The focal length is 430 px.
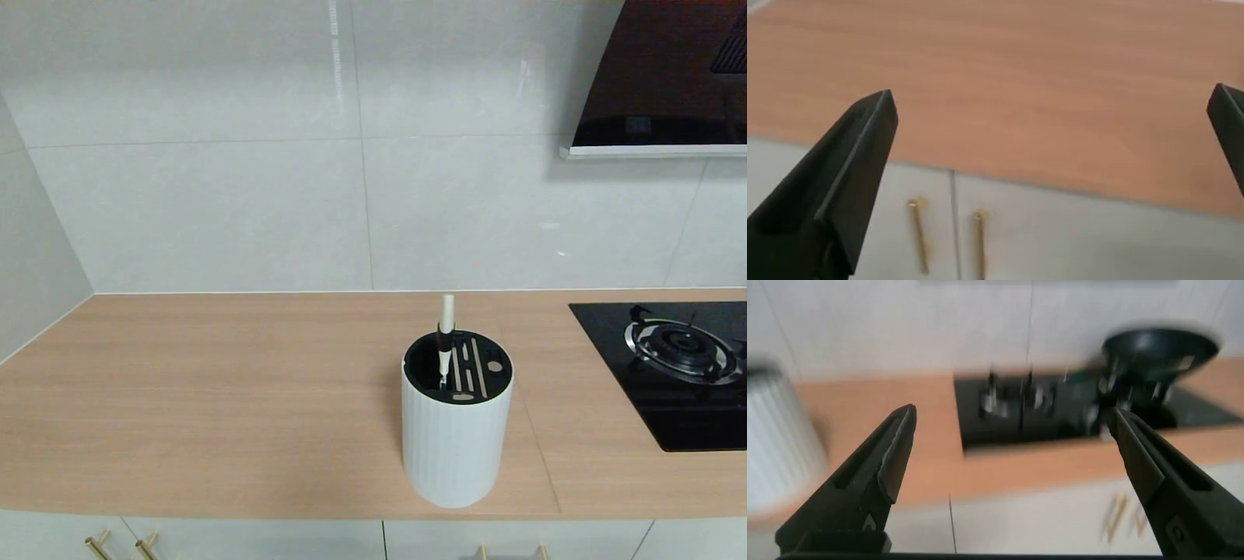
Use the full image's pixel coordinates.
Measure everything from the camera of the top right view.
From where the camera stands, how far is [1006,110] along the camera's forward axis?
0.507 metres

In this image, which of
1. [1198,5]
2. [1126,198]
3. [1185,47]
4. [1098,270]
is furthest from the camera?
[1198,5]

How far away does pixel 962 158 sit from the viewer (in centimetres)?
44.1

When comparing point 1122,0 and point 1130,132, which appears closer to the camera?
point 1130,132

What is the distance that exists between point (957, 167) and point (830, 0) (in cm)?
47.6

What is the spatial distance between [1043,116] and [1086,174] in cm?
10.3

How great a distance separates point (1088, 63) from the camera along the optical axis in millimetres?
599

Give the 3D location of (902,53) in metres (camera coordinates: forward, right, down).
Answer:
(0.608, -0.132, -0.123)

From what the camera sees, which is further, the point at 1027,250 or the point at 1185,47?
the point at 1185,47

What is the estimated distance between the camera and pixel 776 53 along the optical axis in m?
0.599

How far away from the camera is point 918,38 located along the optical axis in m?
0.641

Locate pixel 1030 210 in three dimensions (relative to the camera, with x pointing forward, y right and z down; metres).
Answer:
(0.480, 0.039, 0.078)

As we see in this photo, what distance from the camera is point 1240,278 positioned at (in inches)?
19.22

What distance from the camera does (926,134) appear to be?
0.470 meters

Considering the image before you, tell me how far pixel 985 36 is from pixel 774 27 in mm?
322

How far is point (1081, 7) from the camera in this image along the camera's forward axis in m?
0.766

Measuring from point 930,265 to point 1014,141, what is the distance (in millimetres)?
270
